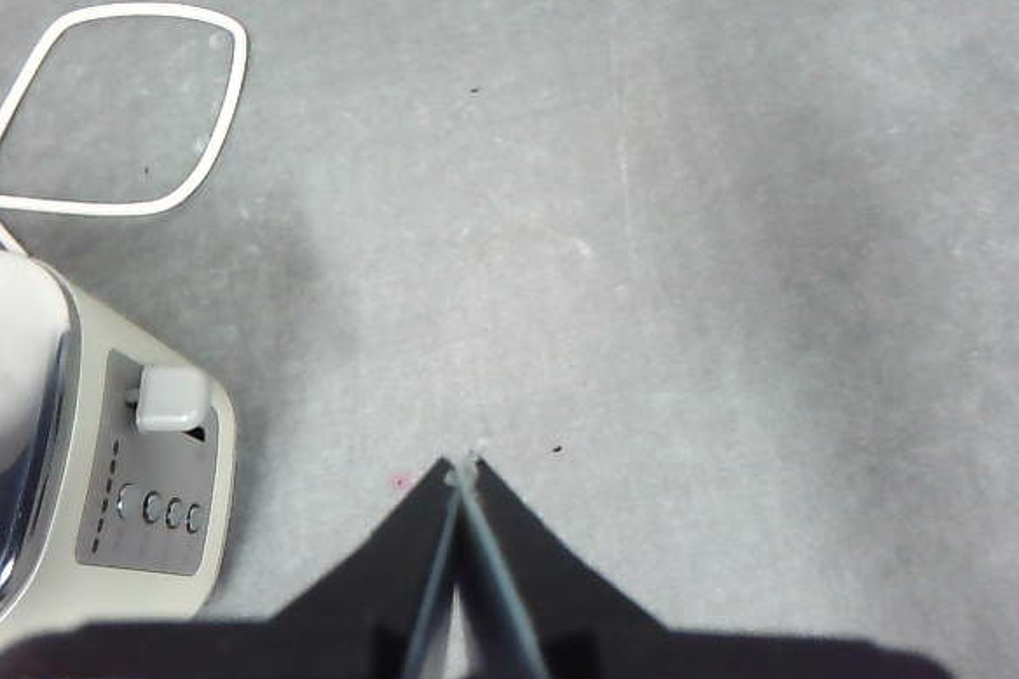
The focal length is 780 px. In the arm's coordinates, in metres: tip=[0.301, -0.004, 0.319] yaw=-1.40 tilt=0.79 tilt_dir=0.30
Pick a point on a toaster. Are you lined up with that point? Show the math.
Toaster: at (25, 463)
Spot straight below the gripper: (543, 602)
Offset right in the picture ≈ -0.174 m
Offset up in the picture ≈ 0.034 m
Picture right, in the arm's axes = (cos(yaw), sin(yaw)) = (cos(-1.40), sin(-1.40)) = (0.170, -0.985)
Picture up, in the arm's axes = (-sin(yaw), cos(yaw)) = (0.985, 0.170)
Move = offset right · picture right + offset up · picture up = -0.174 · (0.170, -0.985) + 0.034 · (0.985, 0.170) = (0.004, 0.177) m
New position = tip + move = (0.301, -0.004) + (0.004, 0.177) = (0.305, 0.173) m
Length of the move = √(0.004² + 0.177²) = 0.177 m
Lined up (within 0.02 m)? 0.177 ≥ 0.02, so no
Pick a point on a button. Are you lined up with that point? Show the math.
Button: at (152, 507)
Spot straight below the gripper: (543, 602)
Offset right in the picture ≈ -0.164 m
Offset up in the picture ≈ 0.031 m
Picture right, in the arm's axes = (cos(yaw), sin(yaw)) = (cos(-1.40), sin(-1.40)) = (0.170, -0.985)
Picture up, in the arm's axes = (-sin(yaw), cos(yaw)) = (0.985, 0.170)
Move = offset right · picture right + offset up · picture up = -0.164 · (0.170, -0.985) + 0.031 · (0.985, 0.170) = (0.003, 0.167) m
New position = tip + move = (0.301, -0.004) + (0.003, 0.167) = (0.304, 0.163) m
Length of the move = √(0.003² + 0.167²) = 0.167 m
Lined up (within 0.02 m)? 0.167 ≥ 0.02, so no
